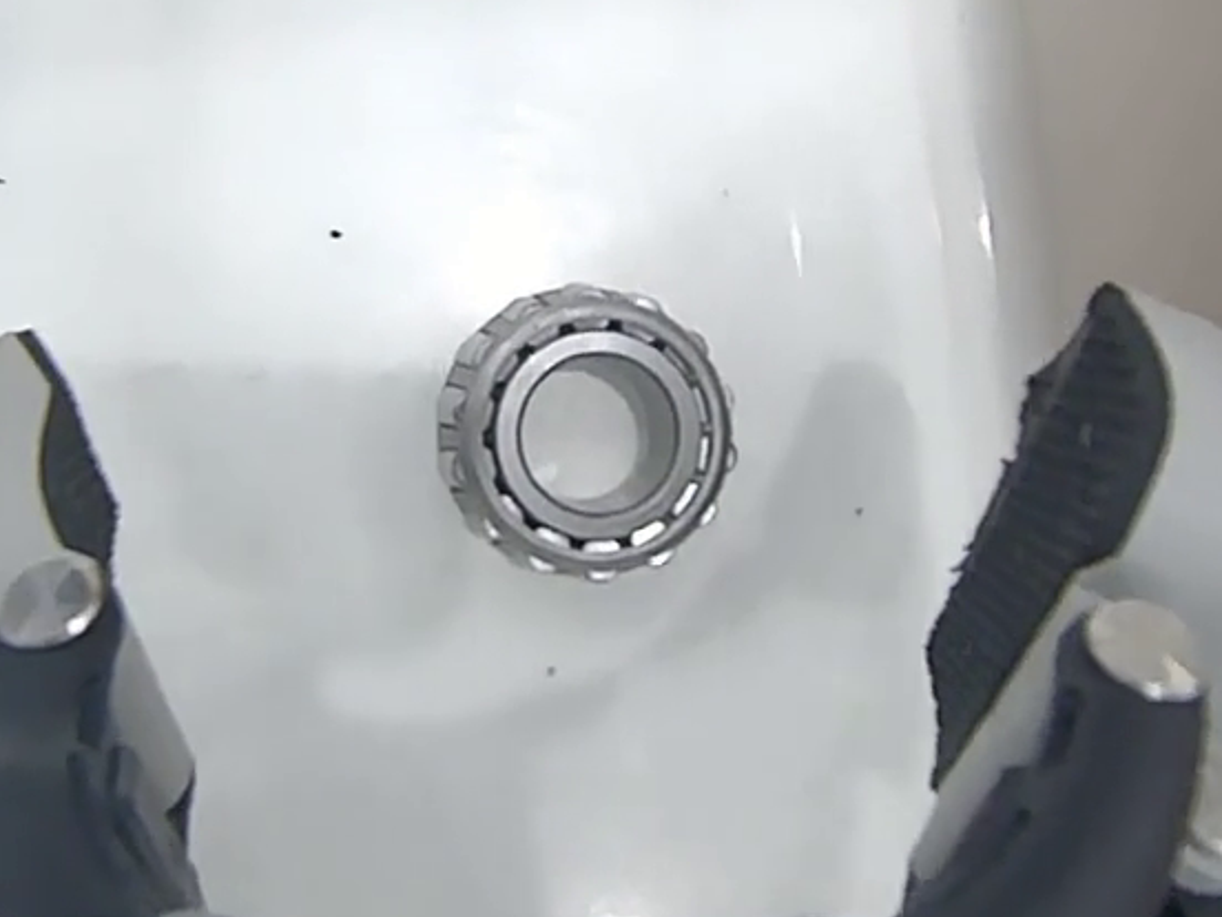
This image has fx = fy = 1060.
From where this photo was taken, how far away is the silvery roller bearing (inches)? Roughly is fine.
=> 5 inches
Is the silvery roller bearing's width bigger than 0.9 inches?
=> yes
